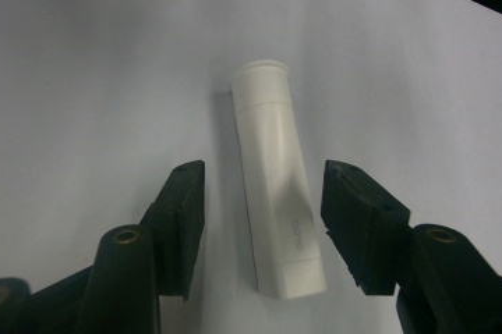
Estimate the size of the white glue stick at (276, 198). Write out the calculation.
True size ≈ 9.2 cm
Edges: (254, 61), (293, 296)
Size in the image = √((293 − 254)² + (296 − 61)²) = 238 px
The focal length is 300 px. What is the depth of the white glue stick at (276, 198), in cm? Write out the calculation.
Depth = focal length × true size ÷ size in the image = 300 × 9.2 ÷ 238 = 11.6 cm
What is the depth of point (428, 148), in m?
0.174
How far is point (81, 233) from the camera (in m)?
0.106
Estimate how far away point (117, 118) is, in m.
0.124
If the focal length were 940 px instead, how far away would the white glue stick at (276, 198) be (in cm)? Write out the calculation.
Depth = focal length × true size ÷ size in the image = 940 × 9.2 ÷ 238 = 36.3 cm
